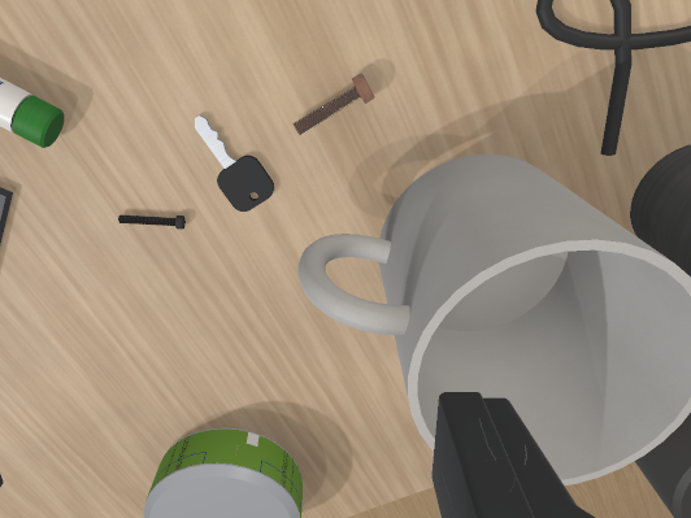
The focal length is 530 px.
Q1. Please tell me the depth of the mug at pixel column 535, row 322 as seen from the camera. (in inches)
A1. roughly 10.0 in

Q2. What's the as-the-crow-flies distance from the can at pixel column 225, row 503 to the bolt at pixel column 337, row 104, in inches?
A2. roughly 8.1 in

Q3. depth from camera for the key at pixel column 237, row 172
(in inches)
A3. roughly 9.1 in

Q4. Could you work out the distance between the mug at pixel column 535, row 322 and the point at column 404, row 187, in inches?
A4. roughly 3.5 in

